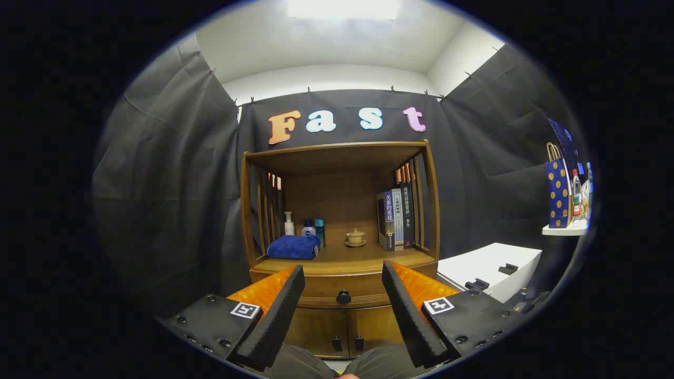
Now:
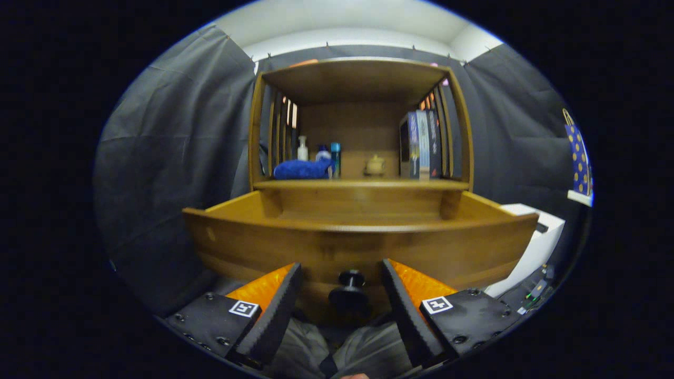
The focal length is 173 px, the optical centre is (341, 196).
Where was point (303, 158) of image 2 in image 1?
[290, 232]
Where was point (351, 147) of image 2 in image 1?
[333, 219]
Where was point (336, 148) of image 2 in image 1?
[320, 224]
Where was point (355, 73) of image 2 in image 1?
[334, 156]
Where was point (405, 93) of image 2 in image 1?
[382, 165]
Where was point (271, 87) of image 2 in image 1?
[256, 167]
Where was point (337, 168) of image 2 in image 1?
[322, 242]
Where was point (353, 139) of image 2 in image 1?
[334, 210]
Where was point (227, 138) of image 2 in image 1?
[215, 198]
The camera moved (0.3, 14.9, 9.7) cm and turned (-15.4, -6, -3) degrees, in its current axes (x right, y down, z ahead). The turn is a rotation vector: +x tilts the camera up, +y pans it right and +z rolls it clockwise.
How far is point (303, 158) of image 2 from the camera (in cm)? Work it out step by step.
In image 1: (290, 232)
Lens distortion: too large to triangulate
Depth by eye ≈ 71.4 cm
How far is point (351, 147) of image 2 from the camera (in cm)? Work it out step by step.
In image 1: (333, 219)
Lens distortion: too large to triangulate
Depth by eye ≈ 73.8 cm
